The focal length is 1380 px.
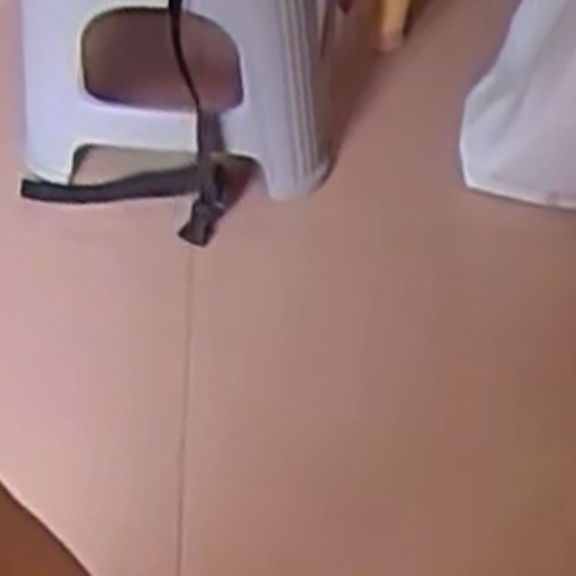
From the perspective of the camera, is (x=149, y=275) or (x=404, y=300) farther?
(x=149, y=275)

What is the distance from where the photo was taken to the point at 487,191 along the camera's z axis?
4.705 feet

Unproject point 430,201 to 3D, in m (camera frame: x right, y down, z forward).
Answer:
(0.143, -0.087, 1.394)

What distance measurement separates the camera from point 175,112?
1318mm

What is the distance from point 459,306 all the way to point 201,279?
292mm

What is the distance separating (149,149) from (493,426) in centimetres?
42.7

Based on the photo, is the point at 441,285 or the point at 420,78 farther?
the point at 420,78

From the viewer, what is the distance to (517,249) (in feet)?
4.438

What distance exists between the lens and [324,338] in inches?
54.56

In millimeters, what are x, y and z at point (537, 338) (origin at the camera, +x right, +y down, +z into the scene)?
(231, 47, 1275)

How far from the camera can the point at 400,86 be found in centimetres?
147.8

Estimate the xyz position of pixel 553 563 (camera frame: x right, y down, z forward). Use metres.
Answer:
(0.252, 0.261, 1.293)

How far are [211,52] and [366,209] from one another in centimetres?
22.4

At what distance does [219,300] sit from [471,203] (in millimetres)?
280

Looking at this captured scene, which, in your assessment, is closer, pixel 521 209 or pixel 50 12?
pixel 50 12

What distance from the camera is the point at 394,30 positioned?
1.480 m

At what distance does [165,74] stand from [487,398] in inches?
16.73

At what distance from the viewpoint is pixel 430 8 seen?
1.608 m

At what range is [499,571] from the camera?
4.335 ft

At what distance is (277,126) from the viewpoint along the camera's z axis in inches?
52.72

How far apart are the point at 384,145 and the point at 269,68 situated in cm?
19.6
